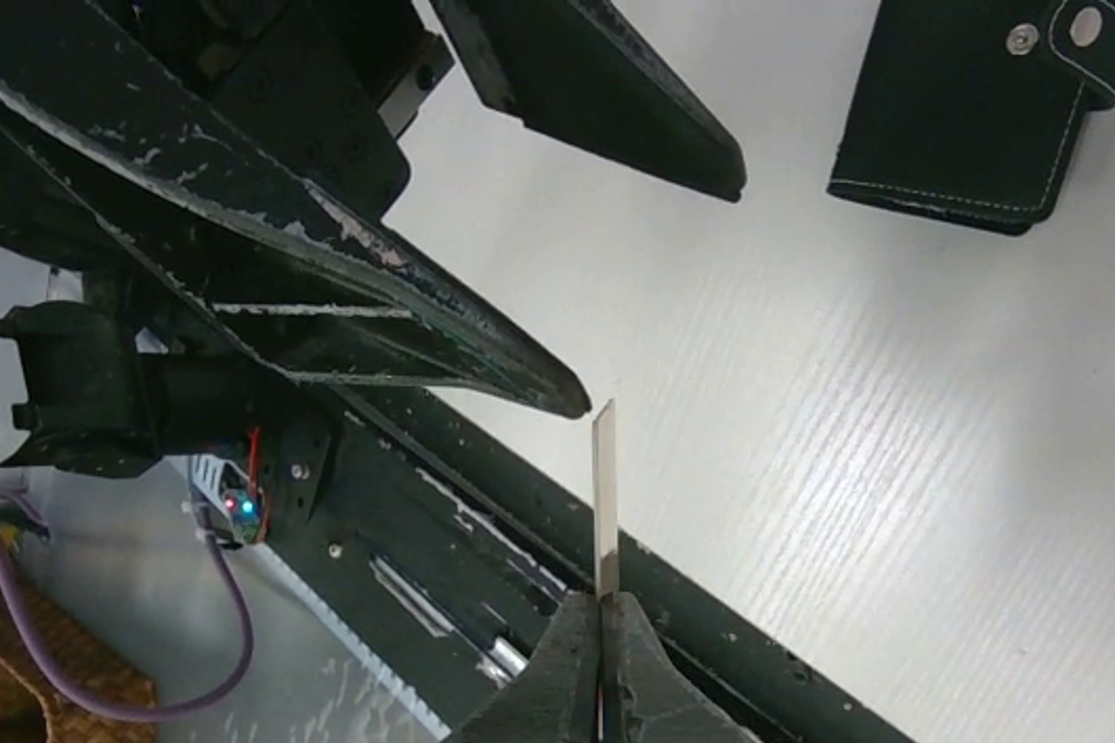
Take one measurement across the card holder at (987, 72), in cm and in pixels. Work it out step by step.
Physical span ~ 7.6 cm
Edges: (864, 66), (1083, 127)
Span in pixels = sqrt((1083 - 864)**2 + (127 - 66)**2) = 227 px
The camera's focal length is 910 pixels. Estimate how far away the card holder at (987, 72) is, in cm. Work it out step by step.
Depth = focal length * physical span / span in pixels = 910 * 7.6 / 227 = 30.5 cm
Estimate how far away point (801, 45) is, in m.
0.342
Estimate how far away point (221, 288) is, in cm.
18.1
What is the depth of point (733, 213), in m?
0.366
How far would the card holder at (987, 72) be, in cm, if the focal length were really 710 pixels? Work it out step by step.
Depth = focal length * physical span / span in pixels = 710 * 7.6 / 227 = 23.8 cm
